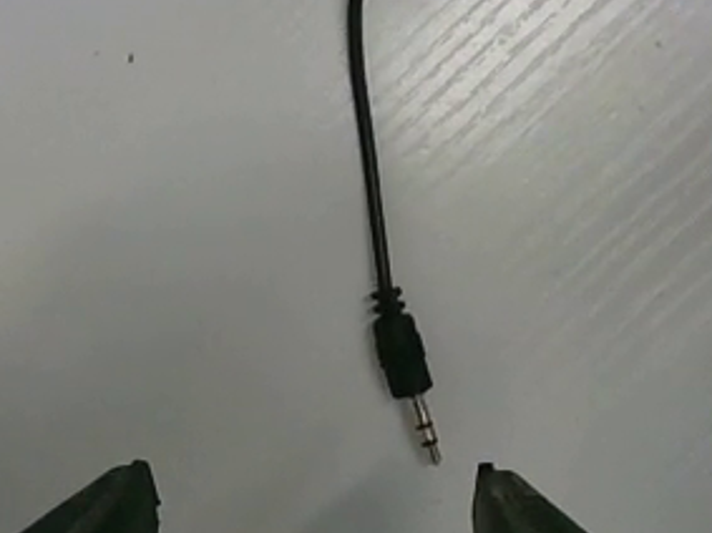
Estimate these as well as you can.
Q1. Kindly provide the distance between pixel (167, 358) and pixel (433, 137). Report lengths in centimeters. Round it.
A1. About 6 cm.

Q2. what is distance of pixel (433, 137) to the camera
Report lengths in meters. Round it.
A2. About 0.18 m.

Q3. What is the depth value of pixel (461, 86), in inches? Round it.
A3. About 7 in.

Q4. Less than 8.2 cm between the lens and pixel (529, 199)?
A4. Nope.

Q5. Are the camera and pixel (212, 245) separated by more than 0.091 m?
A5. Yep.

